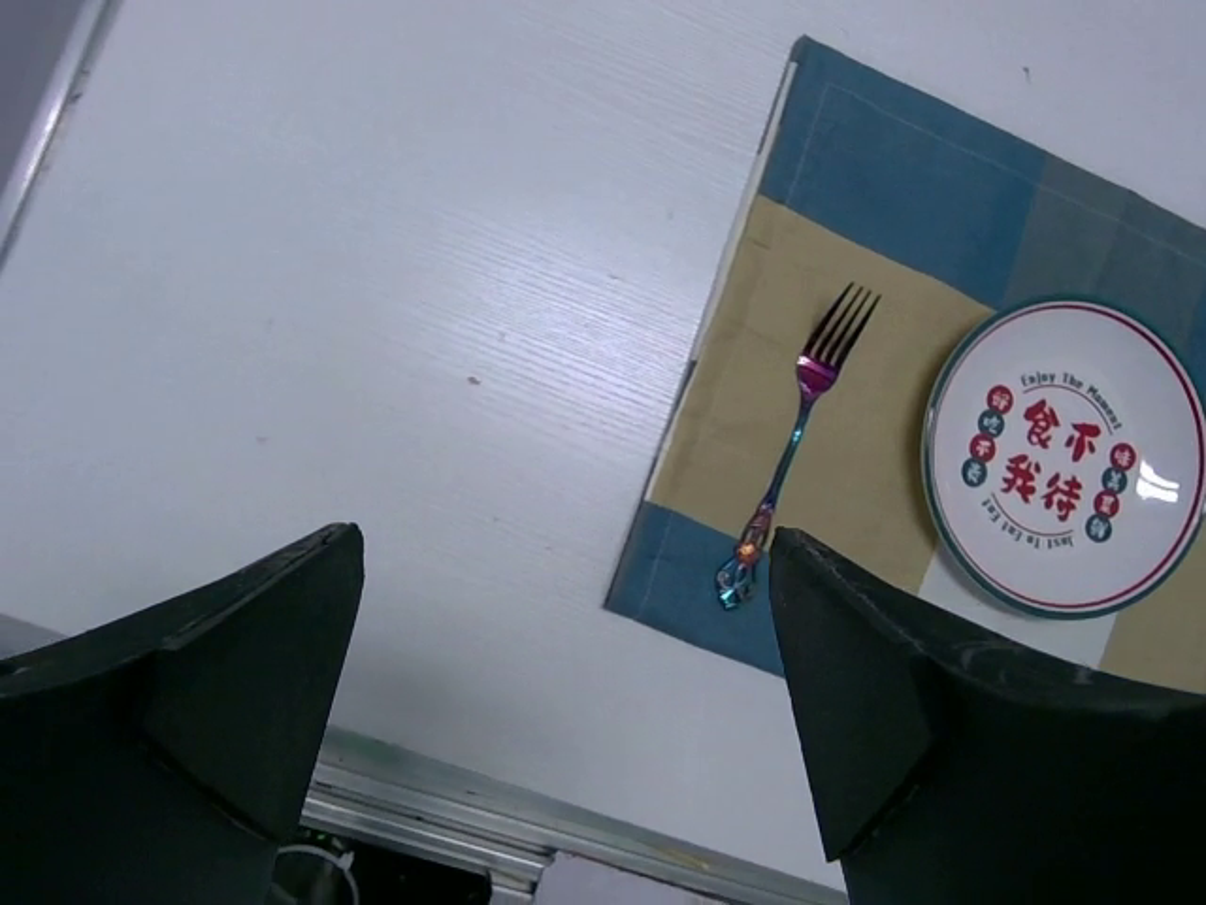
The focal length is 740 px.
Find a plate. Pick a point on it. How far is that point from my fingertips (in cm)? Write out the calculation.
Where the fingertips would meet: pixel (562, 543), depth ≈ 14.9 cm
Plate: pixel (1061, 438), depth ≈ 46.8 cm
Forward = object depth - fingertip depth = 46.8 - 14.9 = 31.9 cm
Right of the fingertips ≈ 30.8 cm
Down from the fingertips ≈ -3.0 cm
Distance = √(forward² + right² + down²) = √(31.9² + 30.8² + (-3.0)²) = 44.4 cm
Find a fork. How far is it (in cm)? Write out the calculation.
Location: (831, 340)
Edges: (720, 602), (856, 287)
Size in pixels = √((856 - 720)² + (602 - 287)²) = 343 px
True size ≈ 20.9 cm
Distance = focal length · true size / size in pixels = 740 · 20.9 / 343 = 45.1 cm
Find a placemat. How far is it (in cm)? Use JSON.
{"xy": [894, 193], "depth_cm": 45.8}
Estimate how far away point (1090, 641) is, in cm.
47.0
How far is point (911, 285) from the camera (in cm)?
45.7
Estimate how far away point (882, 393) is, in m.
0.45
